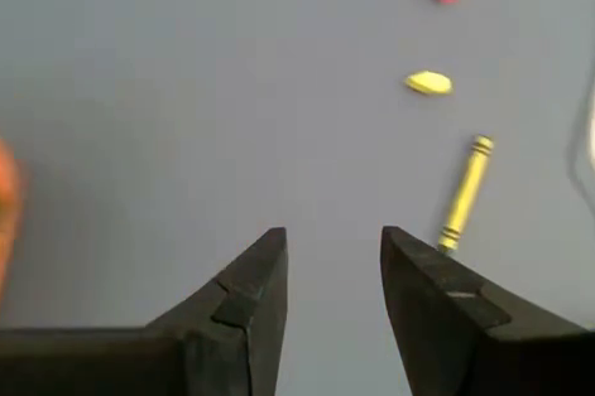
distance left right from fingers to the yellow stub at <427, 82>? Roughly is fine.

That's 7 centimeters right.

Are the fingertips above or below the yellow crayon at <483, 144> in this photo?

In the photo, the fingertips are below the yellow crayon at <483, 144>.

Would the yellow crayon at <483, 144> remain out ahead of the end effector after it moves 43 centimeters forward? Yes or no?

no

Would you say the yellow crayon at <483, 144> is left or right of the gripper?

Should be right.

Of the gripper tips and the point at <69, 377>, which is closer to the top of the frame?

The gripper tips are nearer the top of the frame than the point at <69, 377>.

